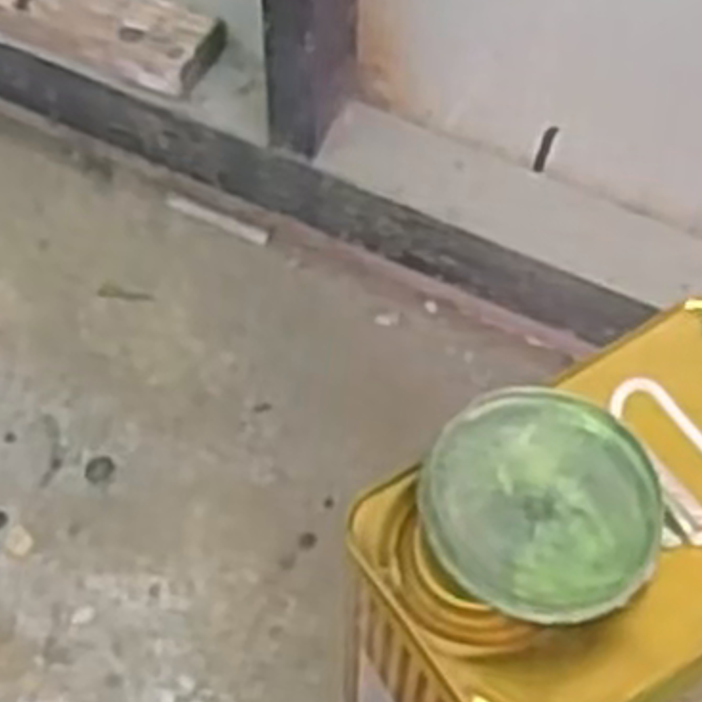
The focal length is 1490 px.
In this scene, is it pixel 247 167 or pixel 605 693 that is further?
pixel 247 167

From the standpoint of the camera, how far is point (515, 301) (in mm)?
726

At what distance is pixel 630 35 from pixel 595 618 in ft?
0.914

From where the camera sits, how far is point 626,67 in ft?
2.123

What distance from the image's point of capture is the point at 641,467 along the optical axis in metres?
0.494

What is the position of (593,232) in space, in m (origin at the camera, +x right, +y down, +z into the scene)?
(0.116, -0.056, 0.705)

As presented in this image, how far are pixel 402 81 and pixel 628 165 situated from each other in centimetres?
11.9

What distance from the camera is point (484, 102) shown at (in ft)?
2.322

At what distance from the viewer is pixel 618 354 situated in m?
0.532

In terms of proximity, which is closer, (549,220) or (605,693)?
(605,693)

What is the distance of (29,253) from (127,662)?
0.819 feet

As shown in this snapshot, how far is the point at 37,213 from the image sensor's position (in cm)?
87.6

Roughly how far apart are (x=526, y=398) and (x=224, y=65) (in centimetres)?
32.1

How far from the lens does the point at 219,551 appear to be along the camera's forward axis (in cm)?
76.3

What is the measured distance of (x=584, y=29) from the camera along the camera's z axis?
2.103 feet

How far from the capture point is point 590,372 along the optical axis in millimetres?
530

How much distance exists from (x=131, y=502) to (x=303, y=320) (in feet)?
0.454

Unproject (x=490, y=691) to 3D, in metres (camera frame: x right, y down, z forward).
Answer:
(0.042, 0.101, 0.453)

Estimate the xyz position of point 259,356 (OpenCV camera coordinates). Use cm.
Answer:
(-5.0, 0.3, 82.5)

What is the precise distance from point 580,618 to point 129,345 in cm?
42.2
